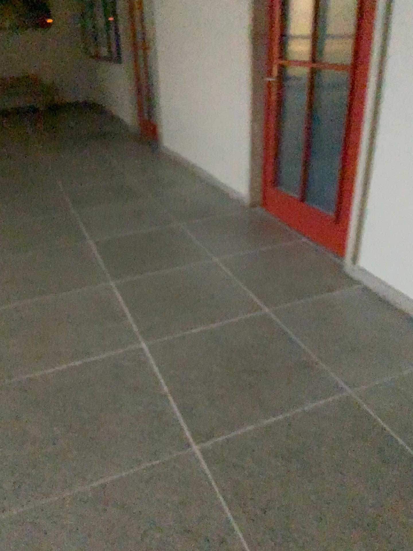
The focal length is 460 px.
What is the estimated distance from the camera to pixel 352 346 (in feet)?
7.14

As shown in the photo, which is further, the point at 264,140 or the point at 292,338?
the point at 264,140

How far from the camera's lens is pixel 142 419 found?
1.81 meters

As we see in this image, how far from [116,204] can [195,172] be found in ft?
3.63

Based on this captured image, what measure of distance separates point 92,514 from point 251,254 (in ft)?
6.45

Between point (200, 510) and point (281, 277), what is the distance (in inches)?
61.8

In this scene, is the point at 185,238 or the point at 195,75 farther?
the point at 195,75

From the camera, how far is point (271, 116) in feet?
11.3

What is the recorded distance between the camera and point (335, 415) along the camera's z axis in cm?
180

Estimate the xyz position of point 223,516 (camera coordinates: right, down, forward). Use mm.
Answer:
(56, 763, 1434)

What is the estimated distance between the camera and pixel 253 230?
136 inches

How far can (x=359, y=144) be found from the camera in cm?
258

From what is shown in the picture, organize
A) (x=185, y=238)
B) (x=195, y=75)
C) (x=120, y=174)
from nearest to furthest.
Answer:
(x=185, y=238), (x=195, y=75), (x=120, y=174)

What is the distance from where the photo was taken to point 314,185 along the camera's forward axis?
347cm

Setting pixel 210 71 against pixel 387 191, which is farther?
pixel 210 71

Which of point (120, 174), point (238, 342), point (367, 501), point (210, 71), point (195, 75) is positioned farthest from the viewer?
point (120, 174)

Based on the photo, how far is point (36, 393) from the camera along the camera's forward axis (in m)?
1.95

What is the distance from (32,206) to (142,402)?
107 inches

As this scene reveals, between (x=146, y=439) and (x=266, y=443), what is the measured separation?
444 millimetres

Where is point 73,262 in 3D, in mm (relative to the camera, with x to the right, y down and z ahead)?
(-868, -45, 3039)

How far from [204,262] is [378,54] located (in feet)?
4.95

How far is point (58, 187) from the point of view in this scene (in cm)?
449

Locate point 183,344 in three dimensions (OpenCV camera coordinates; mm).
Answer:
(-109, 360, 2232)
